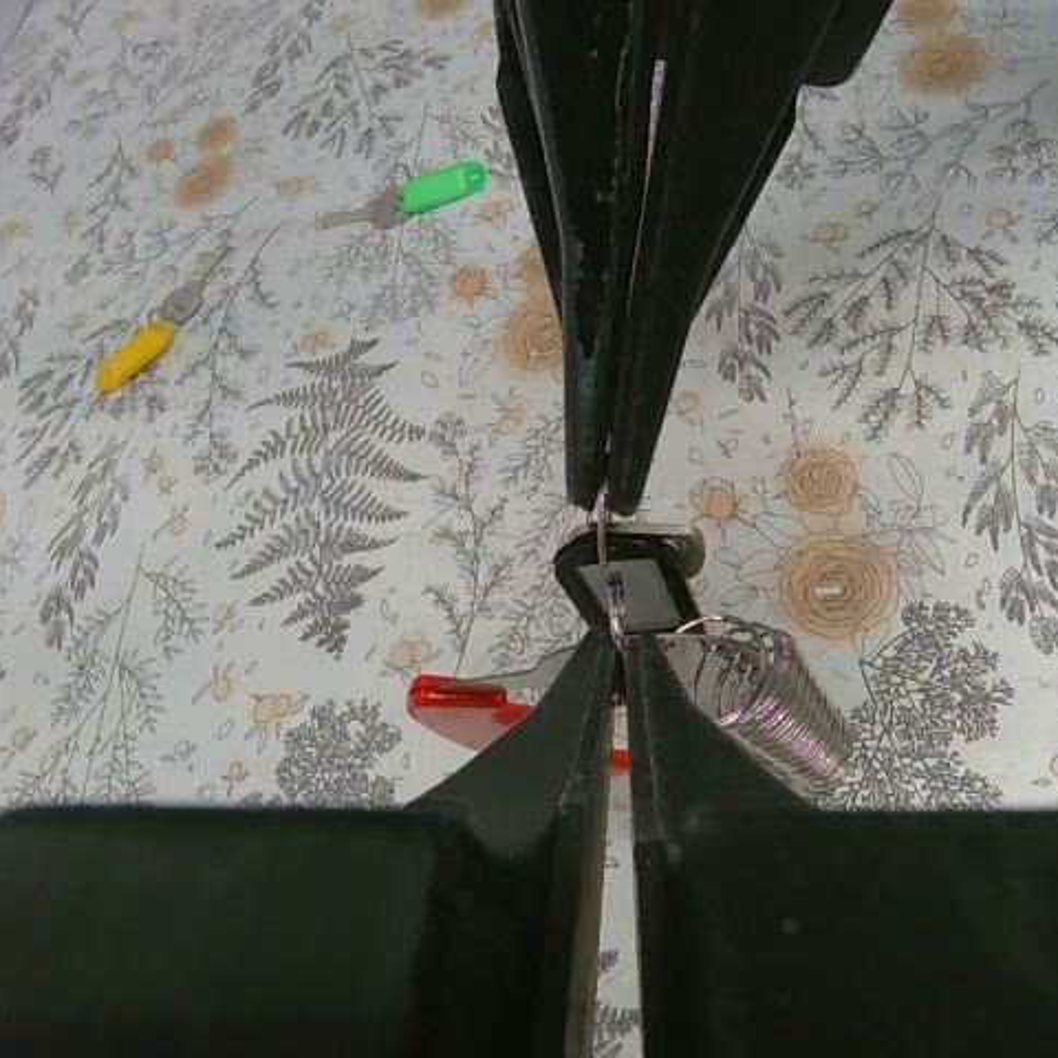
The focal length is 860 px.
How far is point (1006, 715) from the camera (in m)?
0.27
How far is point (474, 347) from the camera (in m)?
0.38
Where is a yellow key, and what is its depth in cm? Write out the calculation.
Location: (150, 342)
Opposite edges: (97, 385), (172, 324)
Size in the image = √((172 − 97)² + (385 − 324)²) = 97 px
True size ≈ 4.9 cm
Distance = focal length × true size / size in the image = 860 × 4.9 / 97 = 43.4 cm
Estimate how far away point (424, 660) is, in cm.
32.4
